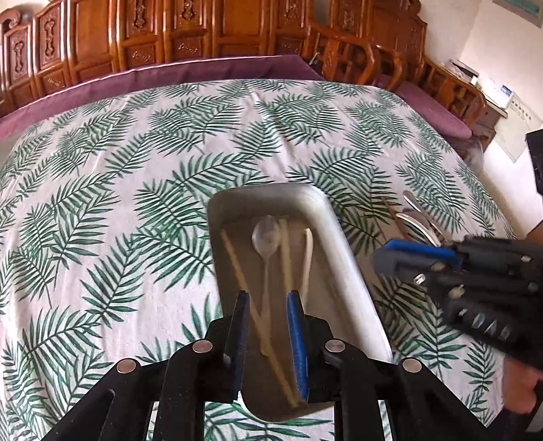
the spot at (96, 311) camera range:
0.197 m
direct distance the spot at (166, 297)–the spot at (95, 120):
0.425 m
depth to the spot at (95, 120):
0.397 m
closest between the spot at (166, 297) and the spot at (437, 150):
The spot at (166, 297)
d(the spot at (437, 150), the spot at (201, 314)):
0.599 m
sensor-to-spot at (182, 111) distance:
0.426 m
